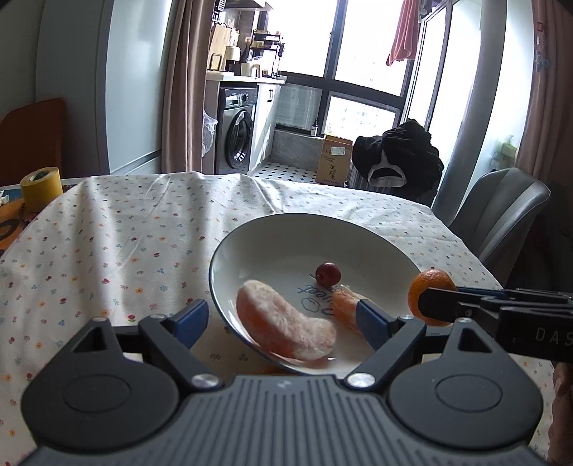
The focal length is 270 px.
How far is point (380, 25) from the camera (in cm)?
184.2
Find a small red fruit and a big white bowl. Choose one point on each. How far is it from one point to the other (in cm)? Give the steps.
Small red fruit: pixel (327, 274), depth ≈ 25.0 cm
Big white bowl: pixel (281, 250), depth ≈ 28.1 cm
Gap in the image plane ≈ 4.9 cm
Depth gap = 28.1 − 25.0 = 3.1 cm
Distance = √(gap in the image plane² + depth gap²) = √(4.9² + 3.1²) = 5.8 cm
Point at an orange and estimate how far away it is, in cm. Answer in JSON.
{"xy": [428, 279], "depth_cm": 15.8}
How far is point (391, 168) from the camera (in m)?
1.097
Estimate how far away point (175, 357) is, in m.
0.066
